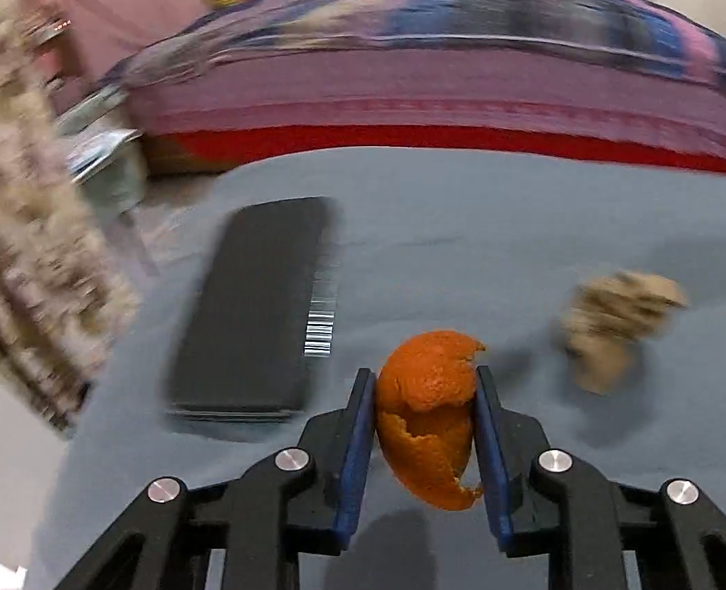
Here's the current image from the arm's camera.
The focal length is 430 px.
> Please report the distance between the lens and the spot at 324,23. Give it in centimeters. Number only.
99.5
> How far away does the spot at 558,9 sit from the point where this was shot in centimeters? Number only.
80.3
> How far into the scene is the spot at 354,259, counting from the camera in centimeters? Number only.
25.6
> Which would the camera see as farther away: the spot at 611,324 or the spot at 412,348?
spot at 611,324
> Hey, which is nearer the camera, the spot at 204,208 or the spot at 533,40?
spot at 204,208
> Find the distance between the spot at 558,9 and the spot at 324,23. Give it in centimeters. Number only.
62.4
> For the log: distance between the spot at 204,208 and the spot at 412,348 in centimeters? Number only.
27.4
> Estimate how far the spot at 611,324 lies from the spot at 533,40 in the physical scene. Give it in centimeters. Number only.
92.8
